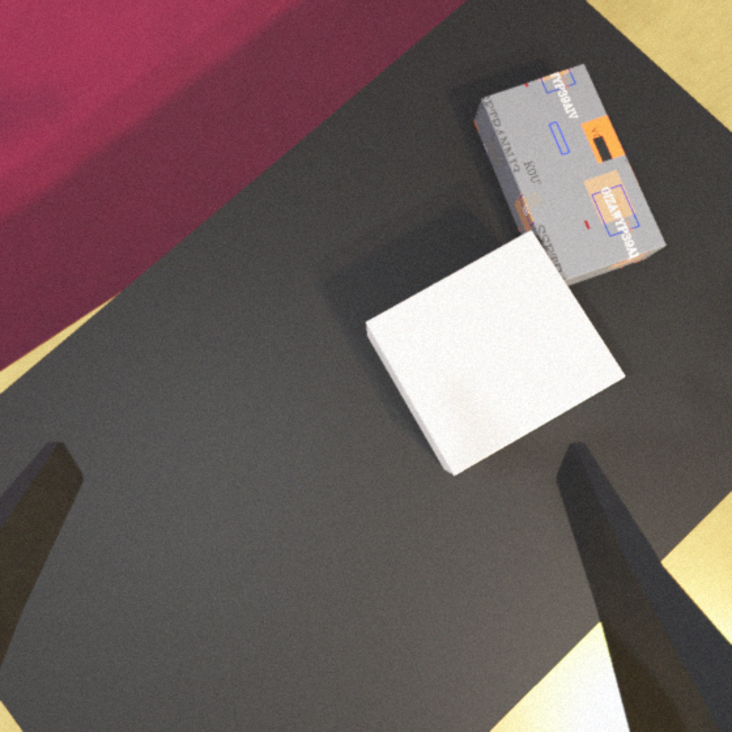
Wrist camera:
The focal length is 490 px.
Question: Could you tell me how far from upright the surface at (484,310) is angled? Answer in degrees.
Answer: 90 degrees

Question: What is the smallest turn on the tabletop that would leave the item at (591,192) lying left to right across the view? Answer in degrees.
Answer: 71 degrees

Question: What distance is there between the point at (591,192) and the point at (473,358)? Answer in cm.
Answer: 15 centimeters

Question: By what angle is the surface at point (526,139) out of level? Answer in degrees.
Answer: 0 degrees

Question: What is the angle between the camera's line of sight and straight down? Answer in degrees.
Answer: 8 degrees

